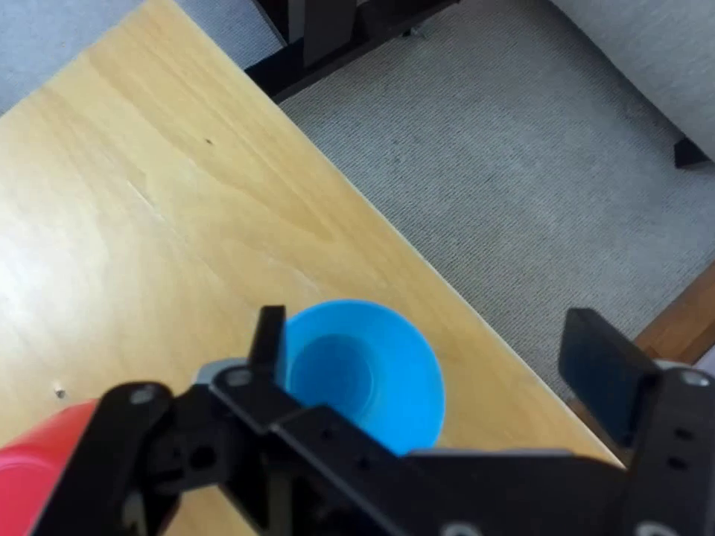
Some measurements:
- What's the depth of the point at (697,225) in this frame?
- I'd estimate 118.0 cm.
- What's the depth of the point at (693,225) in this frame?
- I'd estimate 117.8 cm.
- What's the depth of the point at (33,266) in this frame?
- I'd estimate 29.2 cm.
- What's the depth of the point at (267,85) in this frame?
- I'd estimate 95.8 cm.
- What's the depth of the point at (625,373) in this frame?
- I'd estimate 13.3 cm.
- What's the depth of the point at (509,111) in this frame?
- I'd estimate 116.0 cm.
